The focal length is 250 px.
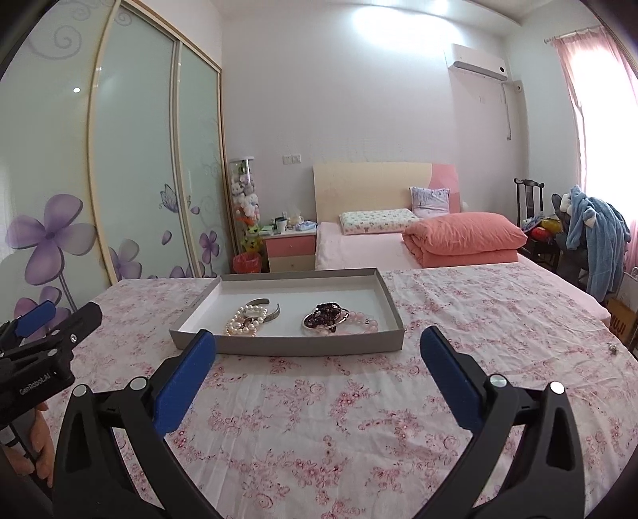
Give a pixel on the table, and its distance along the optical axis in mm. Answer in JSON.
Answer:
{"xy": [499, 339], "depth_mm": 269}

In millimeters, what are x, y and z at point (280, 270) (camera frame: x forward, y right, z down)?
(2234, -351, 103)

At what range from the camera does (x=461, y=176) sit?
2246 millimetres

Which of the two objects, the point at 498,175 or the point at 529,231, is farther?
the point at 498,175

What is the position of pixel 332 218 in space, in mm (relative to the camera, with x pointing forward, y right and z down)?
(2344, 132, -393)

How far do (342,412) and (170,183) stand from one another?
1.707 metres

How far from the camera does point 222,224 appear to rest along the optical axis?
2.210 meters

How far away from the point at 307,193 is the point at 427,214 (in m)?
1.167

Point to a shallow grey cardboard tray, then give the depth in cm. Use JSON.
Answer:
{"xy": [287, 345], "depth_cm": 29.1}

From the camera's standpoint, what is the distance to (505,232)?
110.6 centimetres

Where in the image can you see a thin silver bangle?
(318,328)

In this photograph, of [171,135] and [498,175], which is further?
[498,175]

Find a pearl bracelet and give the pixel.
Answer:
[244,323]

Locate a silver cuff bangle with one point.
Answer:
(273, 314)

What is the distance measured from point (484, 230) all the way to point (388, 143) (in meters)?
1.447

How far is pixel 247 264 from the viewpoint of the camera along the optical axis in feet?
6.966

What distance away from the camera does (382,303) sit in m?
0.401

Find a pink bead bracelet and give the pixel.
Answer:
(365, 323)

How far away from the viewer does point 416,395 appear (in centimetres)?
21.9

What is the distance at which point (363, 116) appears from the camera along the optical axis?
6.893ft

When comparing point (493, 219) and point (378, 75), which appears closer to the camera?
point (493, 219)

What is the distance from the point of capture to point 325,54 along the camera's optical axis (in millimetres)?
1864

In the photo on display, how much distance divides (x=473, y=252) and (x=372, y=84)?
6.315ft
